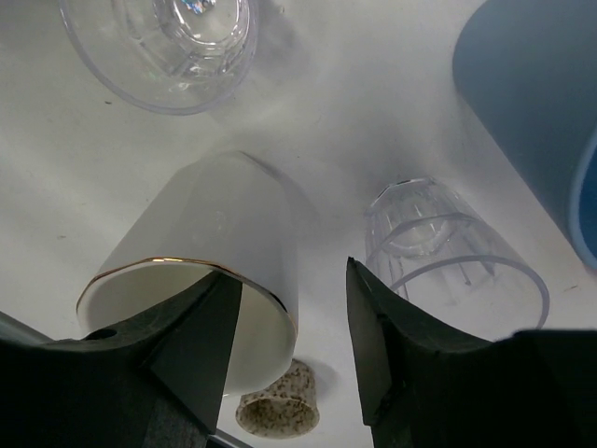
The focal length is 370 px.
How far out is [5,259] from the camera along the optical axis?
26.7 centimetres

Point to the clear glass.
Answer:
(168,47)

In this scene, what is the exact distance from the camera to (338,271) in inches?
10.70

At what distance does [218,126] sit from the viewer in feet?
0.691

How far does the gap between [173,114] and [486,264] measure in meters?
0.235

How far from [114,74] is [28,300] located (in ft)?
0.689

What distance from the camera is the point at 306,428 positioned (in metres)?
0.329

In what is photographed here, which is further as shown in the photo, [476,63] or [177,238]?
[476,63]

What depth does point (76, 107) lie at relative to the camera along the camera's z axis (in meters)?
0.205

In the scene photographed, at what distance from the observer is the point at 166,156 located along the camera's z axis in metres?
0.221

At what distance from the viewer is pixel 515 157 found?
0.123m

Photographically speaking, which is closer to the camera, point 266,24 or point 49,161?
point 266,24

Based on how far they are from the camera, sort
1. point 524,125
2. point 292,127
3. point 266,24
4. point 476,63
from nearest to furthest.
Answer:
1. point 524,125
2. point 476,63
3. point 266,24
4. point 292,127

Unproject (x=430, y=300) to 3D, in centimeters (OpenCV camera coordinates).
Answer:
(9.8, 6.1, 28.8)

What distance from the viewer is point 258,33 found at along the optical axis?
0.600ft

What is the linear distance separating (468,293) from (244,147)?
202mm

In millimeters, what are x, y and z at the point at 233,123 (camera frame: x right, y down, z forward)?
(-41, -56, 210)

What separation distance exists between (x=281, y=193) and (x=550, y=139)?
0.499 ft
